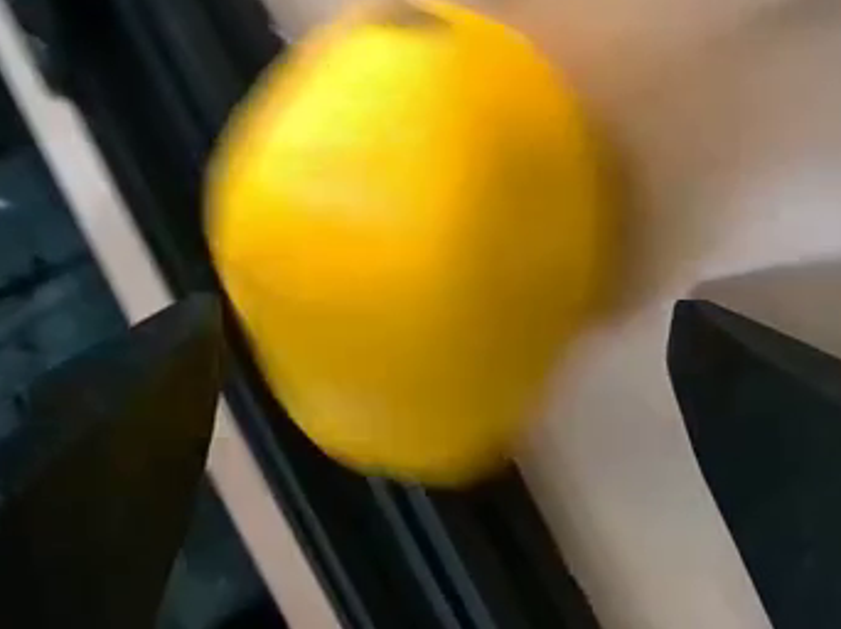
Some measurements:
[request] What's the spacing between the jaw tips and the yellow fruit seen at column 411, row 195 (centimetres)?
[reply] Approx. 2.7 centimetres.
